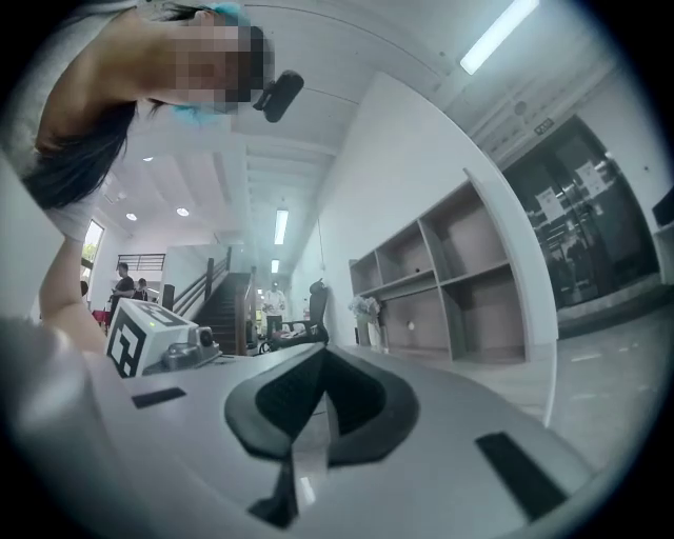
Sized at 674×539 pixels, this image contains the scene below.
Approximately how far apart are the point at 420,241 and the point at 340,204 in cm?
110.9

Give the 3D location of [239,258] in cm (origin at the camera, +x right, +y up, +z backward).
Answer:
(-264.5, 28.2, -407.5)

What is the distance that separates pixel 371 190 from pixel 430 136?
1.826ft

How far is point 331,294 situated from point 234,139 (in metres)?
1.97

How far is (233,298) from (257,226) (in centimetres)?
187.5

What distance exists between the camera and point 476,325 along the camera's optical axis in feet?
1.45

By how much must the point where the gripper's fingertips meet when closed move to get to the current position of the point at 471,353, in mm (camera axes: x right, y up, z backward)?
(489, -245, -312)

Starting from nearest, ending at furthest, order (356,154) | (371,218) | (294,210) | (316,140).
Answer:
(371,218) → (356,154) → (316,140) → (294,210)

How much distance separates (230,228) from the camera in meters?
3.27

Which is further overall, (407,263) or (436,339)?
(407,263)

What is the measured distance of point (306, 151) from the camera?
1.69m

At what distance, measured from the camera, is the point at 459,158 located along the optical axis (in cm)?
49.3

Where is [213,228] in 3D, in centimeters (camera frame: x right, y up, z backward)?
(-281.6, 92.3, -313.9)

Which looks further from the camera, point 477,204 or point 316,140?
point 316,140

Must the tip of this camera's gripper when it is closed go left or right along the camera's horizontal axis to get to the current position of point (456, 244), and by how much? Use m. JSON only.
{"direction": "right", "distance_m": 0.487}

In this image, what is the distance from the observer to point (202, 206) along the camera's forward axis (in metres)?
2.53

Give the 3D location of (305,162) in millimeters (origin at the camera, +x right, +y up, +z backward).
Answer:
(-369, 1386, -1844)

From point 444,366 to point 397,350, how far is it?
1.179 feet

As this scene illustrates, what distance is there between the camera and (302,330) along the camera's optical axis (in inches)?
60.90

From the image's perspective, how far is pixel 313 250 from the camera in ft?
8.16

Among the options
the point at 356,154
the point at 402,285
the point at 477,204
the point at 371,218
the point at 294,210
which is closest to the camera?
the point at 477,204

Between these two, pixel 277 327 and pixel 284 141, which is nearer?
pixel 284 141

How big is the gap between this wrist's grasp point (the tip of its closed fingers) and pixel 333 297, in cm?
165.3

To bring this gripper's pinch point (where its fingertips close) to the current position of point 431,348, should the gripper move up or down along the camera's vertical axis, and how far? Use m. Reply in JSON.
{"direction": "down", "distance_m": 0.306}

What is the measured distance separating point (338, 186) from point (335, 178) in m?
0.19

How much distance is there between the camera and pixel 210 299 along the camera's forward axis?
125.58 inches

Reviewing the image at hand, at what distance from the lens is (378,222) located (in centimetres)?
103.8
